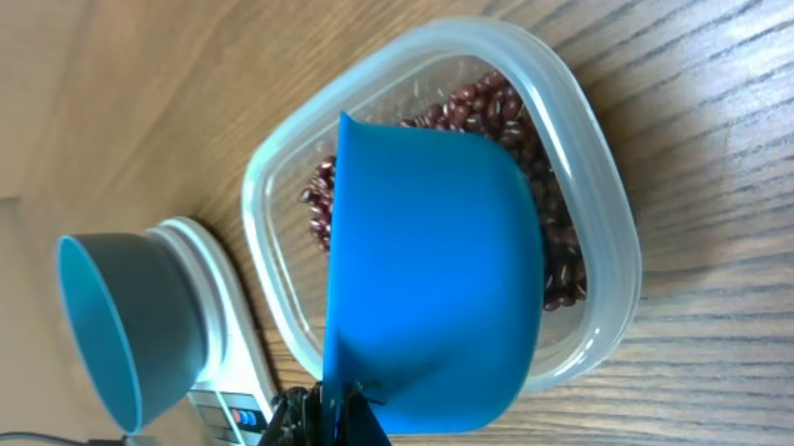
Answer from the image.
How far is the scale near column 230, row 394 beyond where the jaws currently end, along the gripper axis? Give it in m. Reply in plain English.
Answer:
Moving straight along its axis, the tool tip reaches the level of the scale near column 230, row 394 after 0.252 m.
Side of the scale near column 230, row 394 with respect to the end effector: left or right? Reply in plain English.
Answer:
The side of the gripper that the scale near column 230, row 394 is on is the left.
Looking at the image, does the small blue scoop near column 434, row 276 sit to the right of the end effector? Yes or no?
Answer:
yes
fingers to the bowl near column 128, row 298 how far
Give it in m. Reply in plain English.
Answer:
The straight-line distance between the gripper tips and the bowl near column 128, row 298 is 0.274 m.
What depth would a depth sensor at the camera report for the small blue scoop near column 434, row 276? Give it in m. Reply in plain English.
Answer:
The camera's distance to the small blue scoop near column 434, row 276 comes out to 0.103 m.
